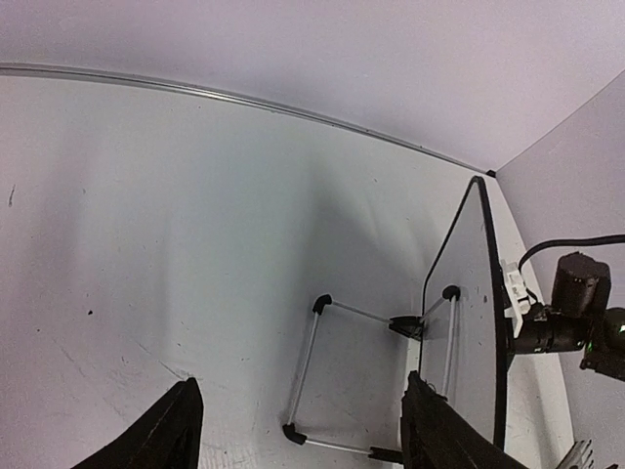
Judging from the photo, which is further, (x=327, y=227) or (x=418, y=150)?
(x=418, y=150)

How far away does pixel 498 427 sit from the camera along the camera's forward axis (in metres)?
0.15

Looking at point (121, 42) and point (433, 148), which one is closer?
point (121, 42)

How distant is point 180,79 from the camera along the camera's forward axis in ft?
1.45

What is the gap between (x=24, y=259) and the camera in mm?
233

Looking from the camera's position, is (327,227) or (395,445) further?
(327,227)

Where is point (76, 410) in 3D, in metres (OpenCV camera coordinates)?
(-0.188, 0.151, 0.202)

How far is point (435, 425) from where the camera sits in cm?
6.9

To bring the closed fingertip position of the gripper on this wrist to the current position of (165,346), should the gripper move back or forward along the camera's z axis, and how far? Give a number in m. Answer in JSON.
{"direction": "forward", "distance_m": 0.173}

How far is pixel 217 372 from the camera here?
0.28m

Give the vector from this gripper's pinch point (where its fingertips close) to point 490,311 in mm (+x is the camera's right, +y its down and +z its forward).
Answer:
(130, 6, 109)

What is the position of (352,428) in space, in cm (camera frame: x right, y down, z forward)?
(5.1, 21.1, 30.5)

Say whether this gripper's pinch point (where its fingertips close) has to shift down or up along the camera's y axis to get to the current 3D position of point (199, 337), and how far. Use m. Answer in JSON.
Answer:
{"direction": "down", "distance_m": 0.049}

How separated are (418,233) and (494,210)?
0.32 m

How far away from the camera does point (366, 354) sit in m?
0.36

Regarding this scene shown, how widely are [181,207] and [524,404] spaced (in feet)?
2.07

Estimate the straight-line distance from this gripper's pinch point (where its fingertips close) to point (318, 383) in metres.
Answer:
0.25

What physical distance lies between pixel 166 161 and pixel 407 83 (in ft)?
1.33

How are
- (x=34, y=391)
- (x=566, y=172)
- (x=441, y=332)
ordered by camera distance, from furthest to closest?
(x=566, y=172)
(x=441, y=332)
(x=34, y=391)

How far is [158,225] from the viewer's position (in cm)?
31.7

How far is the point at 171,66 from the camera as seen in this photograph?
41.7cm

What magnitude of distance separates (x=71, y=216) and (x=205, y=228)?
0.14m

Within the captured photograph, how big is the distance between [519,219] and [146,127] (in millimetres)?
823

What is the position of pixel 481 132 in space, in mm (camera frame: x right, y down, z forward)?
(395, -213, 646)

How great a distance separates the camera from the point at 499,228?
0.66 metres

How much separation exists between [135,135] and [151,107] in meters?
0.05

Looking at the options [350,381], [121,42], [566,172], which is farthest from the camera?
[566,172]
